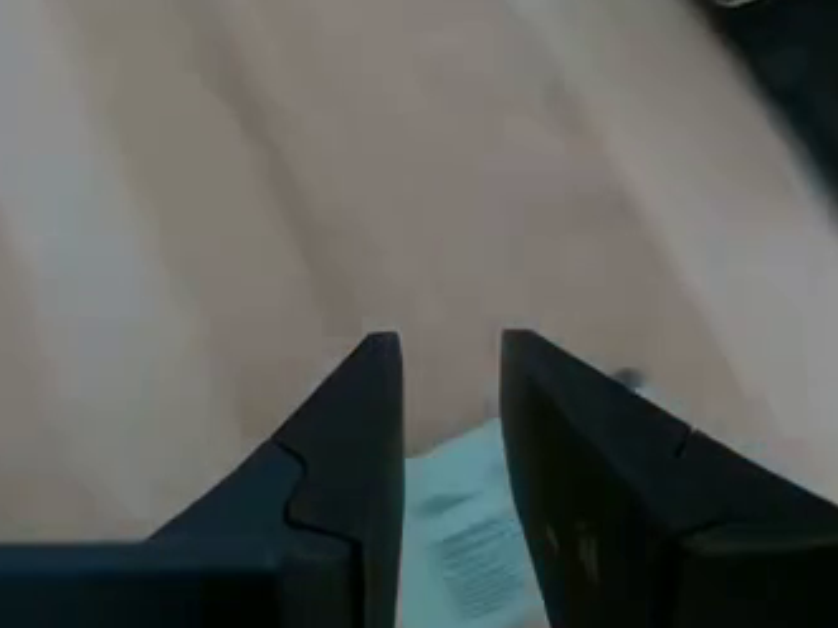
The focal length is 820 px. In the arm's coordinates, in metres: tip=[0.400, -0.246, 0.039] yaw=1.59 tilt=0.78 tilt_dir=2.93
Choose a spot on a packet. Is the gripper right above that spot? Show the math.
Packet: pixel (454, 540)
Going straight down, the gripper lands at: (378, 406)
Error right in the image ~ 0.013 m
Error up in the image ~ -0.022 m
Image right, in the arm's axes = (cos(yaw), sin(yaw)) = (cos(1.59), sin(1.59)) = (-0.019, 1.000)
Image up, in the arm's axes = (-sin(yaw), cos(yaw)) = (-1.000, -0.019)
Move = error right * image right + error up * image up = 0.013 * (-0.019, 1.000) + (-0.022) * (-1.000, -0.019) = (0.022, 0.013) m
Goal = tip + move = (0.400, -0.246) + (0.022, 0.013) = (0.422, -0.233) m
Length of the move = sqrt(0.022**2 + 0.013**2) = 0.026 m
Lined up (within 0.02 m)? 0.026 >= 0.02, so no
